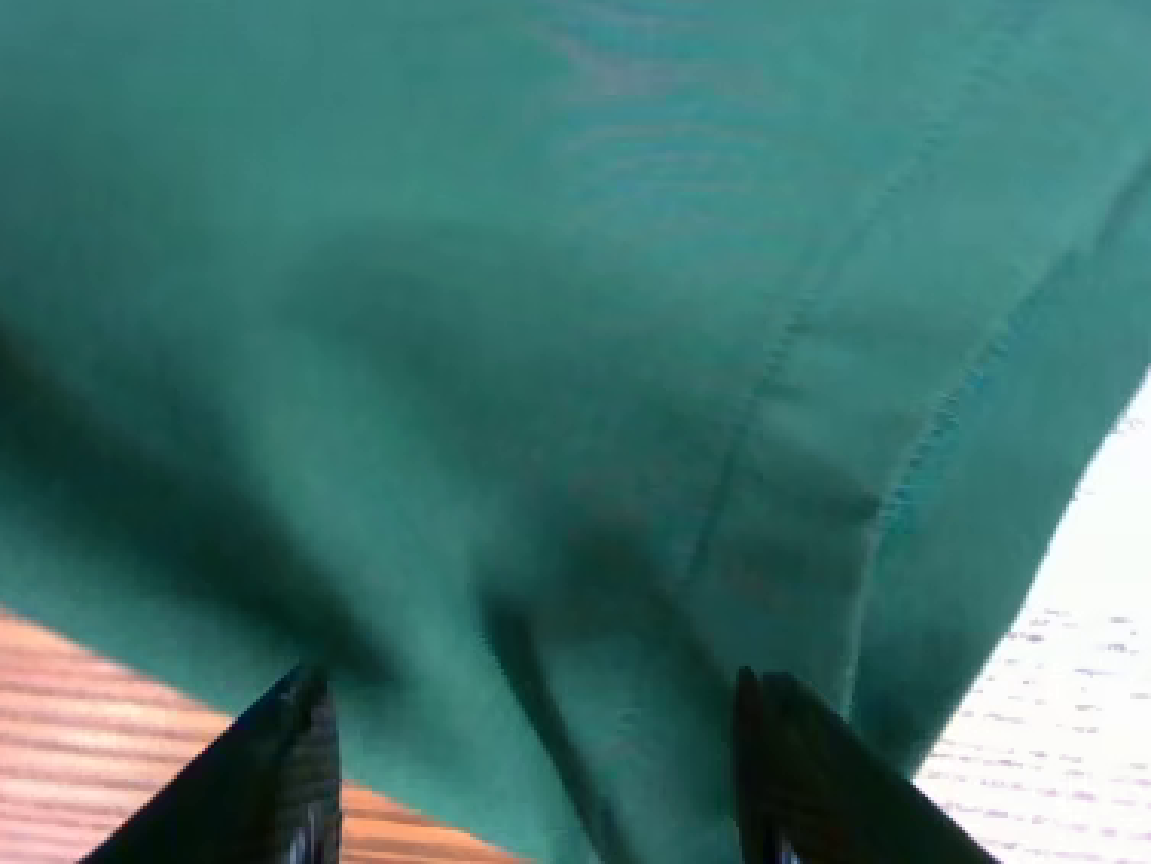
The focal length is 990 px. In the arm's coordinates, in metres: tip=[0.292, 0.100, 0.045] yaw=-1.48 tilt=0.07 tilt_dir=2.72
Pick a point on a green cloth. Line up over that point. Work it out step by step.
Green cloth: pixel (435, 242)
Spot straight below the gripper: (571, 441)
Gap right in the picture ≈ -0.018 m
Gap up in the picture ≈ 0.028 m
Picture right, in the arm's axes = (cos(yaw), sin(yaw)) = (cos(-1.48), sin(-1.48)) = (0.091, -0.996)
Picture up, in the arm's axes = (-sin(yaw), cos(yaw)) = (0.996, 0.091)
Move = gap right × picture right + gap up × picture up = -0.018 × (0.091, -0.996) + 0.028 × (0.996, 0.091) = (0.026, 0.020) m
Target = tip + move = (0.292, 0.100) + (0.026, 0.020) = (0.318, 0.120) m
Length of the move = √(0.026² + 0.020²) = 0.033 m
Lined up before the move (within 0.02 m)? 0.033 ≥ 0.02, so no
